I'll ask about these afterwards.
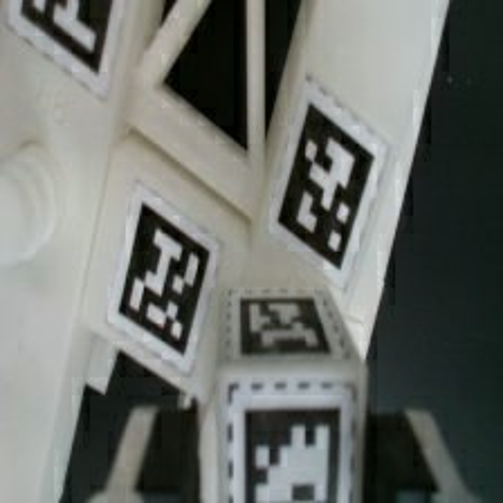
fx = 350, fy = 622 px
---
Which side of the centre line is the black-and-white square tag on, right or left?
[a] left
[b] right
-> a
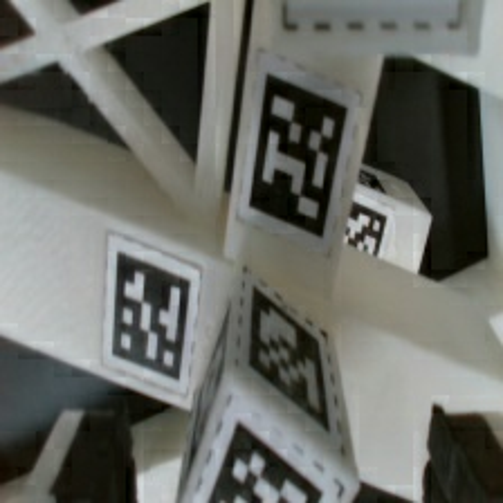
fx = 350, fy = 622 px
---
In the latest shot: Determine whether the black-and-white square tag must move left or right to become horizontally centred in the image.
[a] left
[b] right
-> b
